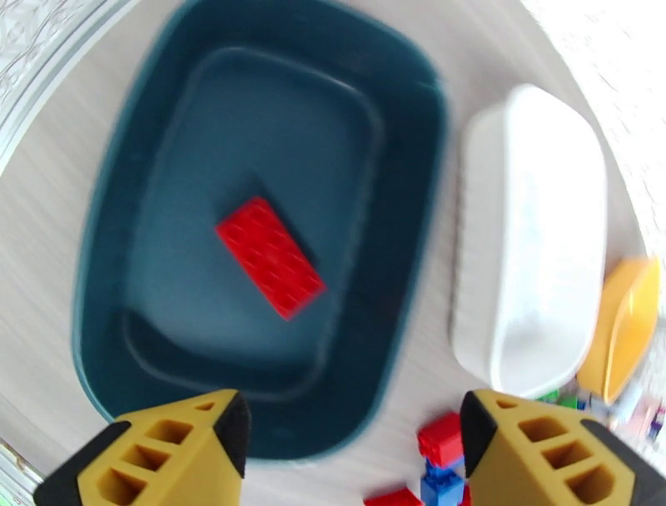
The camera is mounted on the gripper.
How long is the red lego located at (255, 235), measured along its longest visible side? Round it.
3 in
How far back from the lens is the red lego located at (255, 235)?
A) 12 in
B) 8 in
B
